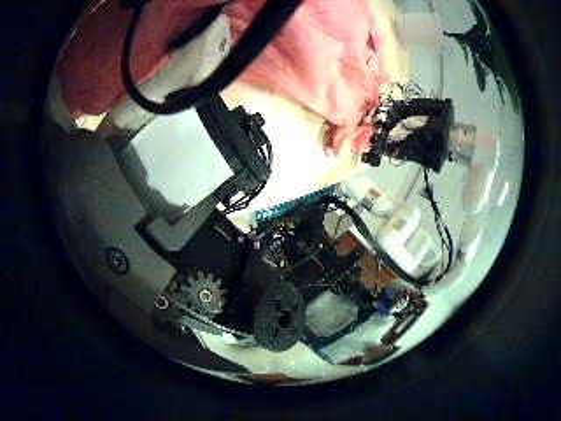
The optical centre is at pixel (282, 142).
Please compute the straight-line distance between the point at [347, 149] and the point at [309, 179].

Roughly 14.8 cm

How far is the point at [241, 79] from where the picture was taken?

Roughly 18.9 cm

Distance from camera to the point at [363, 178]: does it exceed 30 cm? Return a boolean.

True

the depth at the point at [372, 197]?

Roughly 37.3 cm

